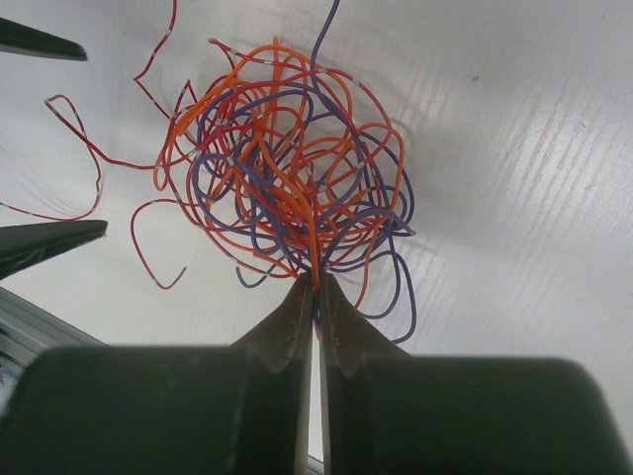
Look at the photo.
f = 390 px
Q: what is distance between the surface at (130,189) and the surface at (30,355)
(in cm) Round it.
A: 23
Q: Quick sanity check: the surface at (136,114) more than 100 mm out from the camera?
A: Yes
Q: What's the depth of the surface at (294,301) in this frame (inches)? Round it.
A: 4
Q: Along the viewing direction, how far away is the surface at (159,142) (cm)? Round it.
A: 24
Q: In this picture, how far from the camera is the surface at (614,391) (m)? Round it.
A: 0.20
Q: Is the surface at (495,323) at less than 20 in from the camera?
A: Yes
